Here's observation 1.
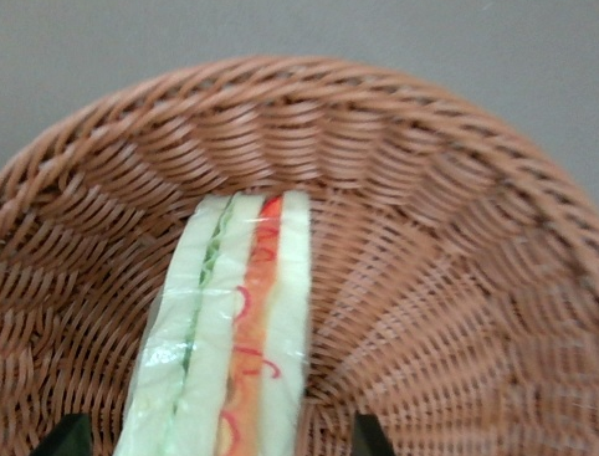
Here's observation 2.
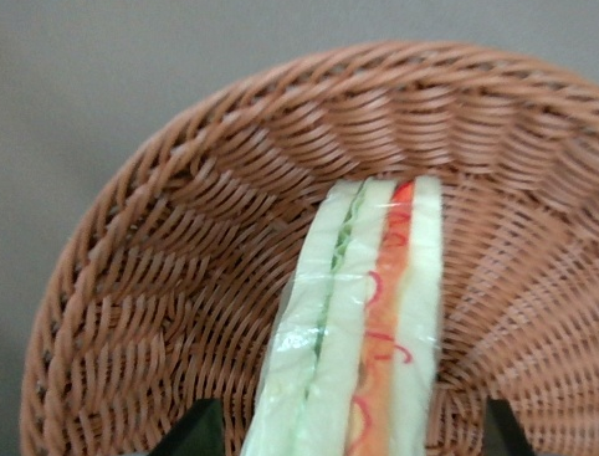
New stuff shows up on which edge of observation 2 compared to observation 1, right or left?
left
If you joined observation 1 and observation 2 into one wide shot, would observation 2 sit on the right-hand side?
no
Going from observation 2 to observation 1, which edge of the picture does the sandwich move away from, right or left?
right
